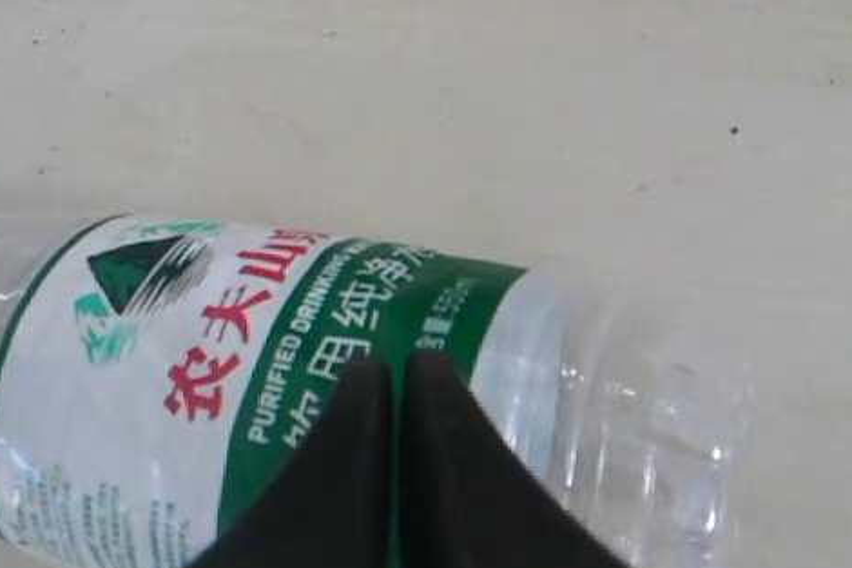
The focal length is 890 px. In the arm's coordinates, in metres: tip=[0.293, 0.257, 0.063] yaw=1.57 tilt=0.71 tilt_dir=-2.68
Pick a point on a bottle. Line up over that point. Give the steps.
Bottle: pixel (173, 381)
Where the gripper would land: (524, 420)
Error right in the picture ≈ -0.040 m
Error up in the picture ≈ 0.005 m
Picture right, in the arm's axes = (cos(yaw), sin(yaw)) = (cos(1.57), sin(1.57)) = (0.001, 1.000)
Picture up, in the arm's axes = (-sin(yaw), cos(yaw)) = (-1.000, 0.001)
Move = error right * picture right + error up * picture up = -0.040 * (0.001, 1.000) + 0.005 * (-1.000, 0.001) = (-0.005, -0.040) m
New position = tip + move = (0.293, 0.257) + (-0.005, -0.040) = (0.288, 0.217) m
Distance to move = sqrt((-0.005)^2 + (-0.040)^2) = 0.040 m
Lined up before the move (within 0.02 m)? 0.040 >= 0.02, so no
